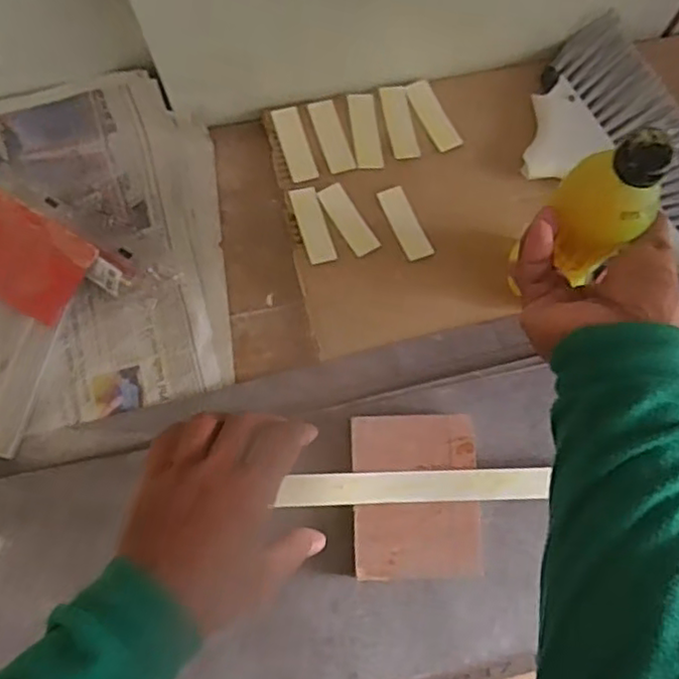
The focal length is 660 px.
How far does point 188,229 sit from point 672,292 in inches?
14.79

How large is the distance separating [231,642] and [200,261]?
301 millimetres

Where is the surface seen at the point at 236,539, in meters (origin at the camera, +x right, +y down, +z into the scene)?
(-0.059, 0.115, 0.380)

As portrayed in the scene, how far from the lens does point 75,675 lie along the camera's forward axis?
31.6cm

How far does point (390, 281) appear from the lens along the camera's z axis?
0.559 meters

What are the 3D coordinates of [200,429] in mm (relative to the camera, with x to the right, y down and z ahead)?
(-88, 58, 424)

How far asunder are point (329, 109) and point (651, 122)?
0.276 m

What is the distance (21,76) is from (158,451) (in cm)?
32.9

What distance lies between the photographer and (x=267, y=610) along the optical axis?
493 mm

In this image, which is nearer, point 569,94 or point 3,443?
point 3,443

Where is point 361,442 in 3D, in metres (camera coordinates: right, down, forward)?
(0.016, 0.078, 0.500)

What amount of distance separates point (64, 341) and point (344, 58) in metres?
0.335

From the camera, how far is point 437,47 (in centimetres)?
58.3

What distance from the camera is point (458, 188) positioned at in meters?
0.575

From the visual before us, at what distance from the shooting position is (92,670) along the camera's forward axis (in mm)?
314

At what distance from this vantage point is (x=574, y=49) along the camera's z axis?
1.913 feet

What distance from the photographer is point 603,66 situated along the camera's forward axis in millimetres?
577

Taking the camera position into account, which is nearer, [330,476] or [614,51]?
[330,476]

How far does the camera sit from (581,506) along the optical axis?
1.079 ft

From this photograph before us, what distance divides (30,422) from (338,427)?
245mm

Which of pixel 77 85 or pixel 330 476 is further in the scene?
pixel 77 85
